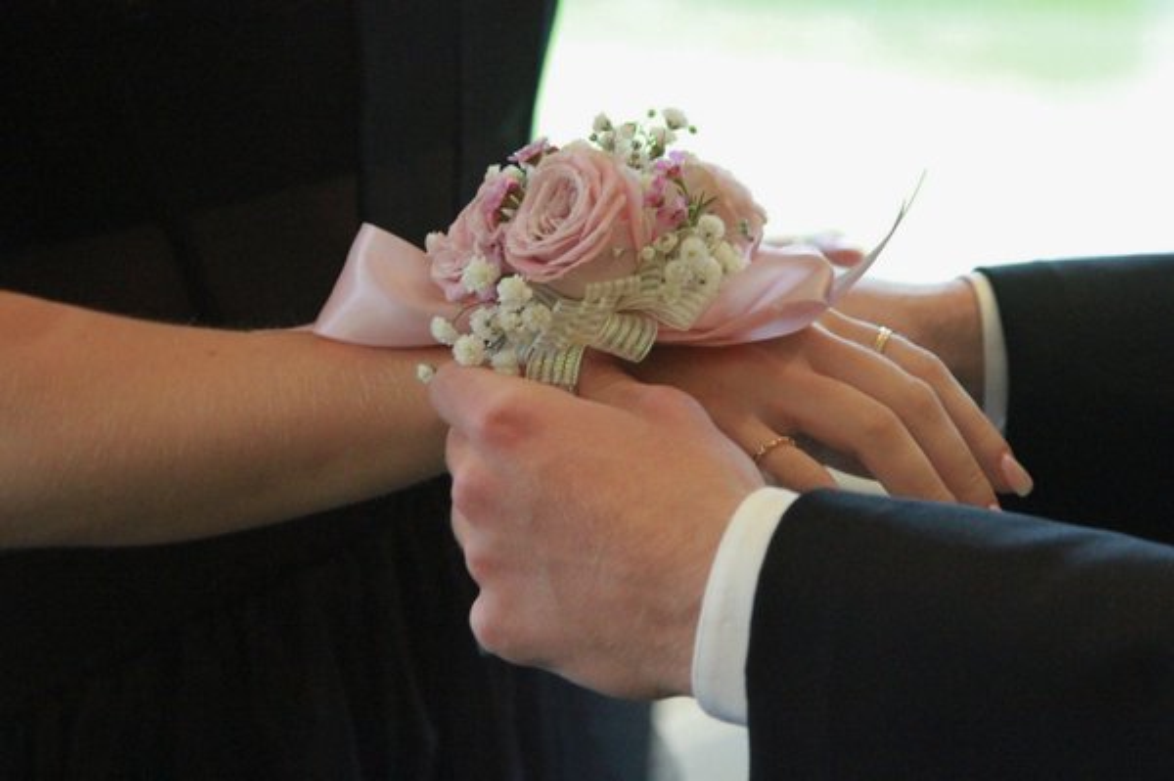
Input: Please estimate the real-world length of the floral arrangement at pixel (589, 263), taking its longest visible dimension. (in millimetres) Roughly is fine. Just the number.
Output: 184
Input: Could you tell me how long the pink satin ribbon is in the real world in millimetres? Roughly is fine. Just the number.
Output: 183
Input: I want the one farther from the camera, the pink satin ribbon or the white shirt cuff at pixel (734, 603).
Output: pink satin ribbon
